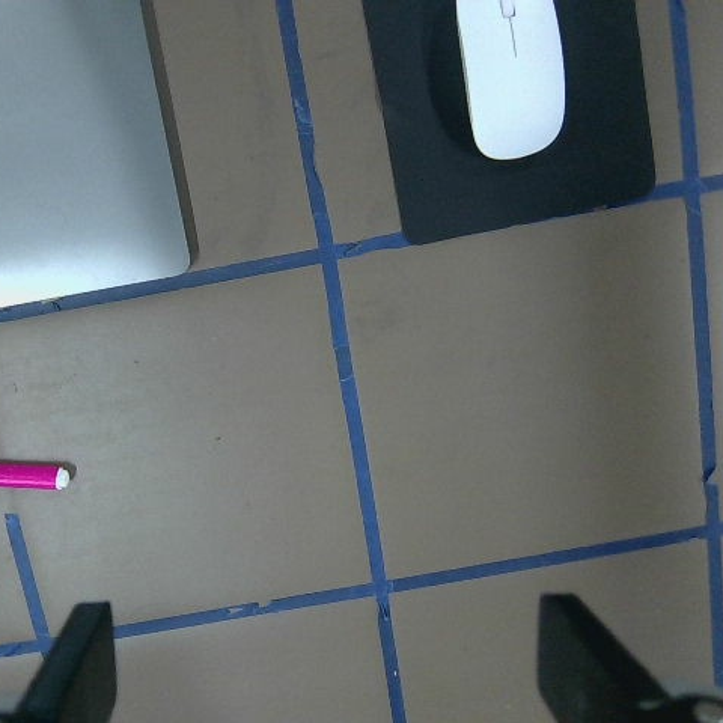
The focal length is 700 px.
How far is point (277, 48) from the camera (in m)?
0.433
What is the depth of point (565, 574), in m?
0.499
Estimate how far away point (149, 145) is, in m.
0.437
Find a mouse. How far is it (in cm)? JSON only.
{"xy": [496, 48], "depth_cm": 41.4}
